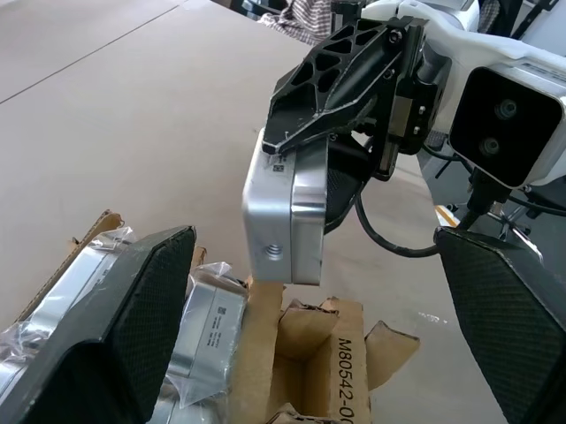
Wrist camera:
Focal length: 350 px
Q1. How far is the spot at <425, 61> from where the picture was taken?
a: 8.1 inches
b: 12.0 inches
c: 17.7 inches
d: 5.5 inches
A1. d: 5.5 inches

Q2. Which is closest to the camera between the spot at <510, 255> and the spot at <443, 103>?
a: the spot at <443, 103>
b: the spot at <510, 255>
A2. b: the spot at <510, 255>

Q3. Depth reading at the spot at <132, 397>?
a: 5.1 inches
b: 10.3 inches
c: 20.7 inches
d: 2.5 inches
A3. d: 2.5 inches

Q4. Compute the norm of the vector from the spot at <425, 61> to the spot at <443, 103>.
a: 0.3 inches
b: 1.8 inches
c: 0.5 inches
d: 0.9 inches
A4. d: 0.9 inches

Q5. depth from camera for the spot at <387, 124>
a: 5.8 inches
b: 10.6 inches
c: 19.4 inches
A5. a: 5.8 inches

